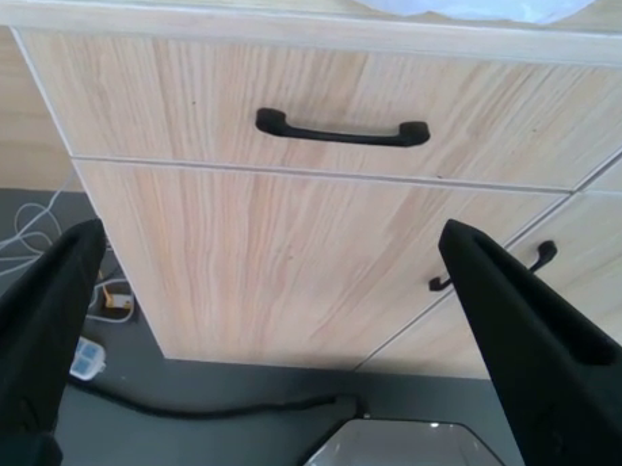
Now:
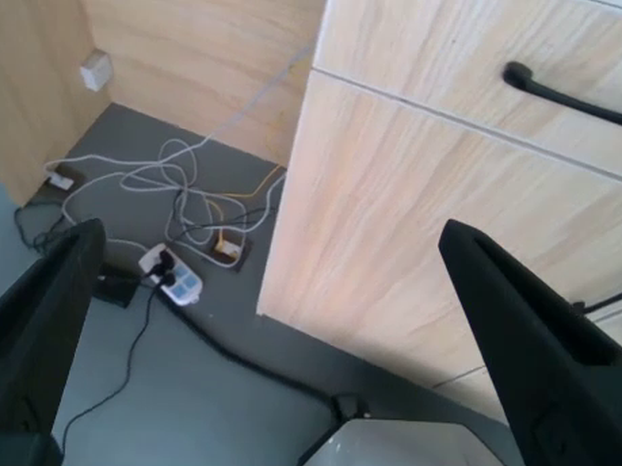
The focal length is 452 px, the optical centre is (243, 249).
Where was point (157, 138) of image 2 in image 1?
[8, 209]
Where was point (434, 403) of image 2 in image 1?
[363, 380]
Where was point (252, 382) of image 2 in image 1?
[185, 430]
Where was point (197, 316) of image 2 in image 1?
[109, 384]
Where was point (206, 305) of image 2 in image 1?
[115, 369]
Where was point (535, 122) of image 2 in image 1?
[314, 155]
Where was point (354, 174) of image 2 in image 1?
[176, 233]
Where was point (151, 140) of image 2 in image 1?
[1, 212]
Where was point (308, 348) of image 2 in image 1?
[230, 374]
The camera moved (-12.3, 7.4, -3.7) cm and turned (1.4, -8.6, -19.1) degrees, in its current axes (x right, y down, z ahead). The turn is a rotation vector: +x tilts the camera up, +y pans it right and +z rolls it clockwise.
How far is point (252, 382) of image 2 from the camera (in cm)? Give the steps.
Same point in image 1: (185, 430)
Lens distortion: small
Corrected for the turn = (185, 430) rotated by (-1.4, 8.6, 19.1) degrees = (194, 422)
Disparity in x = 194 - 252 = -58 px
Pixels from centre = 194 - 243 = -49 px
Depth = (focal length * move right - pixels from centre * move ahead) / disparity = (452 * (-12.3) - (-49) * (-3.7)) / (-58) = (-5559.6 - 181.3) / (-58) = -5740.9 / (-58) = 99.0 cm
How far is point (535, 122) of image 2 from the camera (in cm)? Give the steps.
Same point in image 1: (314, 155)
Lens distortion: small
Corrected for the turn = (314, 155) rotated by (-1.4, 8.6, 19.1) degrees = (411, 204)
Disparity in x = 411 - 535 = -124 px
Pixels from centre = 411 - 243 = 168 px
Depth = (focal length * move right - pixels from centre * move ahead) / disparity = (452 * (-12.3) - 168 * (-3.7)) / (-124) = (-5559.6 - (-621.6)) / (-124) = -4938 / (-124) = 39.8 cm
